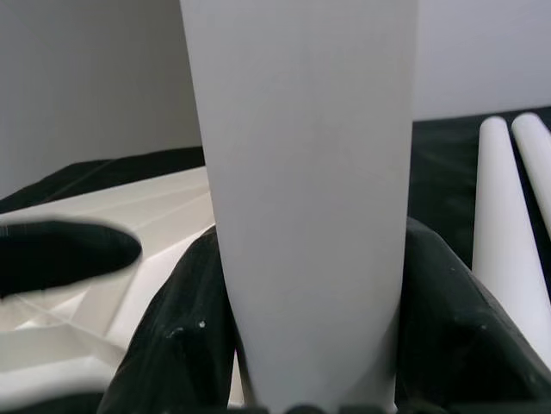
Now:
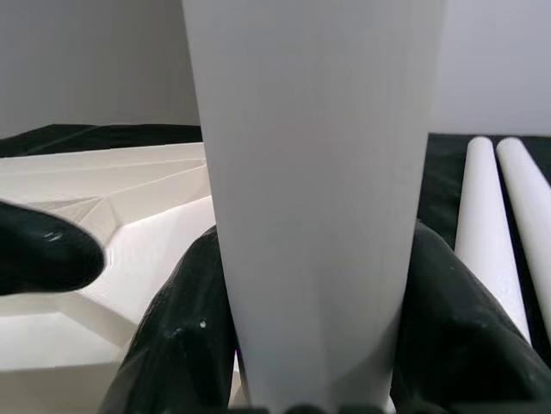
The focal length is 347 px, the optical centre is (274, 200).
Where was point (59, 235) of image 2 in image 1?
moved
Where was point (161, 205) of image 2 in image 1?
[177, 234]
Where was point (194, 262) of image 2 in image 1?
on the gripper
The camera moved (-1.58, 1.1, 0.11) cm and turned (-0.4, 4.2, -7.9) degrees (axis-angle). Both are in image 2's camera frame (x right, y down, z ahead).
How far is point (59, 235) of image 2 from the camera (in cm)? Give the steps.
Same point in image 1: it moved, so can't triangulate
Depth ~ 9.6 cm
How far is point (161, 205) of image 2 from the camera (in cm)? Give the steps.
Same point in image 1: (177, 234)
Lens distortion: small
Corrected for the turn = (177, 234) rotated by (0.4, -4.2, 7.9) degrees = (145, 217)
Shift in x = 145 - 161 = -16 px
Pixels from centre = 145 - 274 = -129 px
Depth = (focal length * move right - pixels from centre * move ahead) / shift = (347 * (-1.58) - (-129) * 0.11) / (-16) = (-548.26 - (-14.19)) / (-16) = -534.07 / (-16) = 33.4 cm
